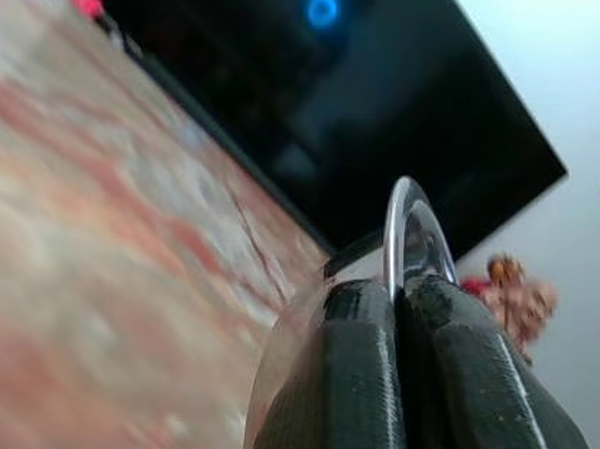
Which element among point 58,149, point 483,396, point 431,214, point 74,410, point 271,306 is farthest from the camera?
point 271,306

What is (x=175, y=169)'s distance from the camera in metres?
0.594

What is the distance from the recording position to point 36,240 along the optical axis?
1.059 feet

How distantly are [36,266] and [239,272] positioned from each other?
0.238m

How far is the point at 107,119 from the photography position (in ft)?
1.779

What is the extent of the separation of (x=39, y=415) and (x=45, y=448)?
0.050ft

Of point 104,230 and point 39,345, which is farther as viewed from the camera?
point 104,230

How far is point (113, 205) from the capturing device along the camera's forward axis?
427mm

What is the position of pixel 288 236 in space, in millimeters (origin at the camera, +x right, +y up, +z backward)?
(-14, -18, -770)

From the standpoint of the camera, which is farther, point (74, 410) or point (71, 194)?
point (71, 194)

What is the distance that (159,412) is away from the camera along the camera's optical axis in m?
0.295

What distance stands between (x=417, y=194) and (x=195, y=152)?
55.9 centimetres

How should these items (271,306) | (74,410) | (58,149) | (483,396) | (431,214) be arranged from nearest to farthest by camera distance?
(483,396), (431,214), (74,410), (58,149), (271,306)

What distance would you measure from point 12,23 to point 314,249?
17.86 inches

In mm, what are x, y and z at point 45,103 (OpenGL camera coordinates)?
(-191, 91, -461)

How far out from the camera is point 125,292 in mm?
355

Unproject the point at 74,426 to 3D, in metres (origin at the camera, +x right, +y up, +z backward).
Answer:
(-0.094, -0.085, -0.245)

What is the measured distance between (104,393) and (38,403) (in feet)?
0.128

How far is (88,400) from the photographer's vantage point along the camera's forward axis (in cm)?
26.3

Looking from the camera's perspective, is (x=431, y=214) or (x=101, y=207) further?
(x=101, y=207)

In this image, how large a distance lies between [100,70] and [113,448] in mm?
469

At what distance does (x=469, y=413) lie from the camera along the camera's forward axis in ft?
0.192

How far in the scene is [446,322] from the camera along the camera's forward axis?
0.238 feet
